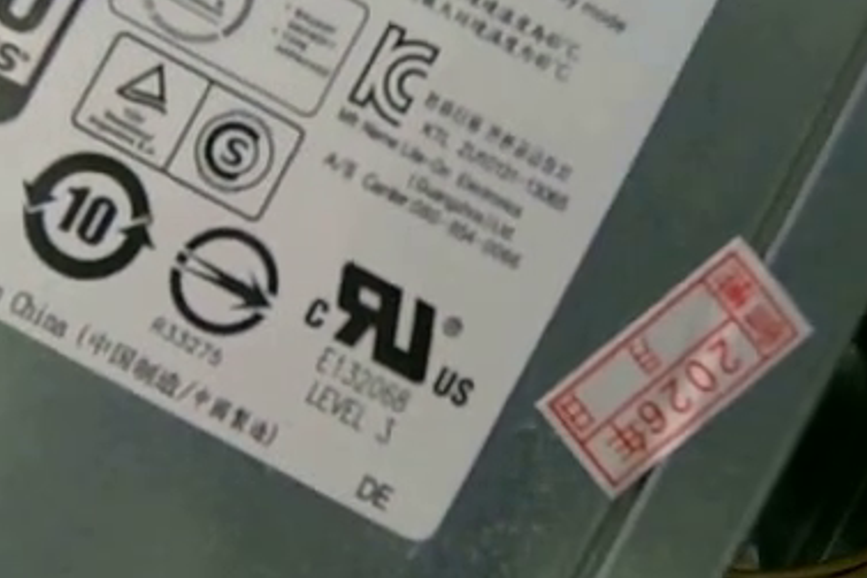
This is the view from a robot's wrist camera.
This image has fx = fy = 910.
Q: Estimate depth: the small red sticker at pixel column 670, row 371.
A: It's about 0.051 m away.
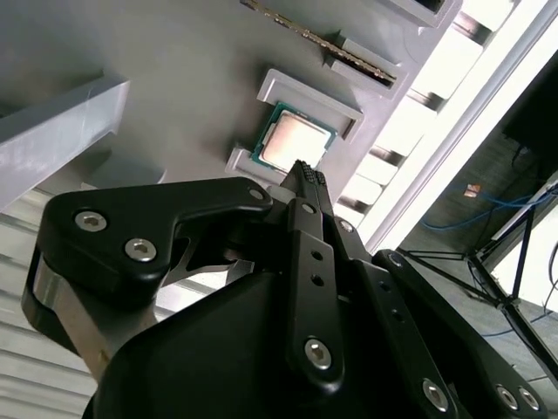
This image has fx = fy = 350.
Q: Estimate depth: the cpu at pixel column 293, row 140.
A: It's about 0.192 m away.
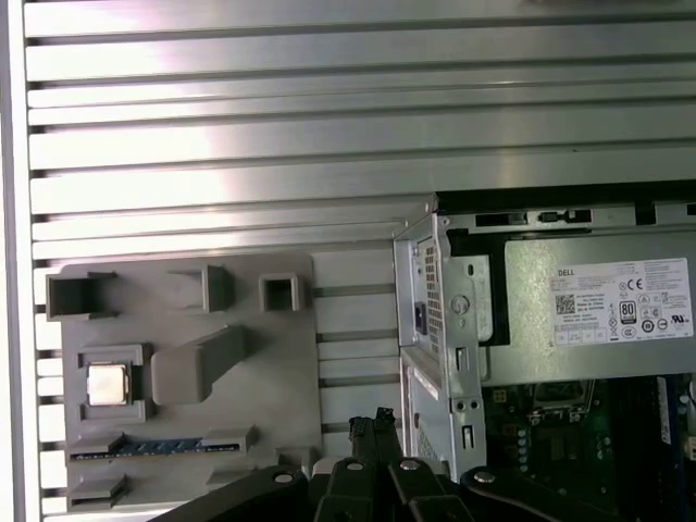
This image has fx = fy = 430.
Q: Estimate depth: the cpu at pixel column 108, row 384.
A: It's about 0.354 m away.
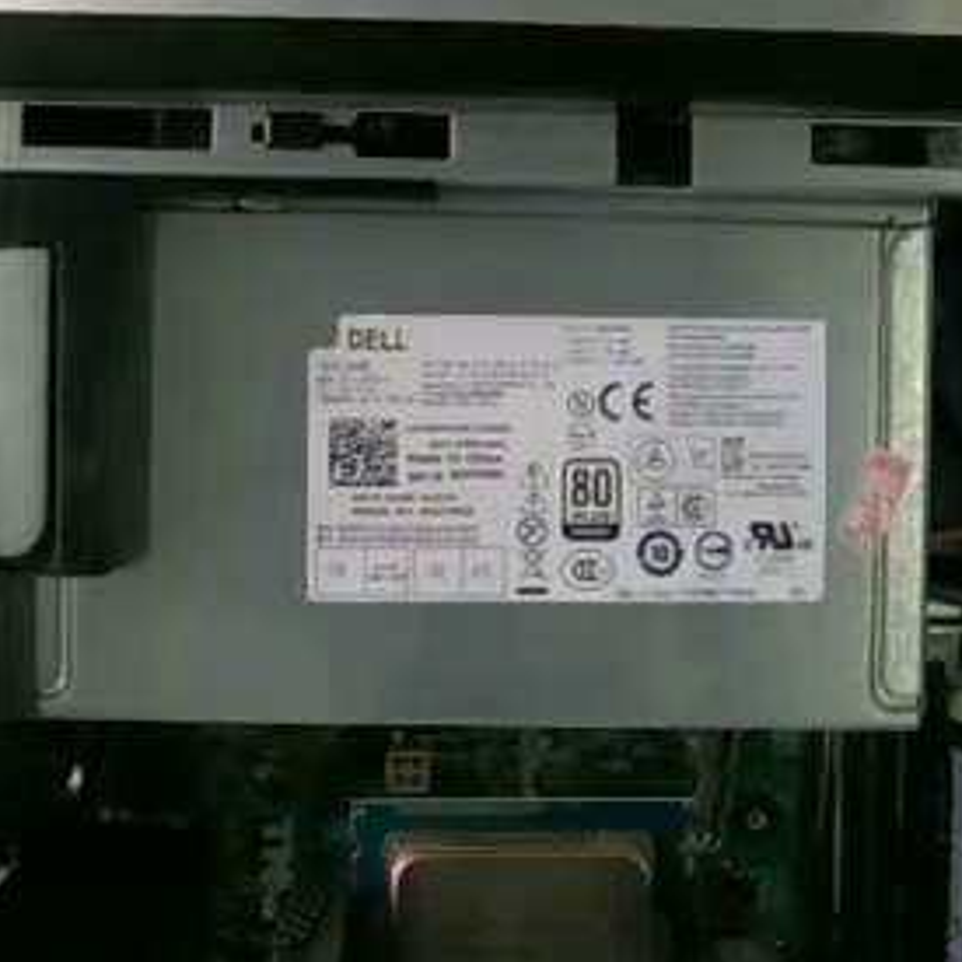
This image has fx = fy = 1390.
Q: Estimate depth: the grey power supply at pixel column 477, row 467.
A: It's about 0.207 m away.
